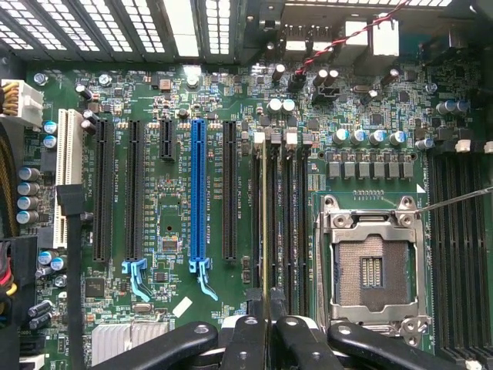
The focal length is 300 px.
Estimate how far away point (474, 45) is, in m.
0.216
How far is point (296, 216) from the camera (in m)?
0.205
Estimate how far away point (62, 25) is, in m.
0.165
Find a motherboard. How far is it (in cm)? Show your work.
Position in the image: (233, 180)
Edges: (18, 217), (414, 209)
Span in pixels = √((414 − 18)² + (217 − 209)²) = 396 px
Real span ≈ 26.1 cm
Depth = focal length × real span / span in pixels = 300 × 26.1 / 396 = 19.8 cm
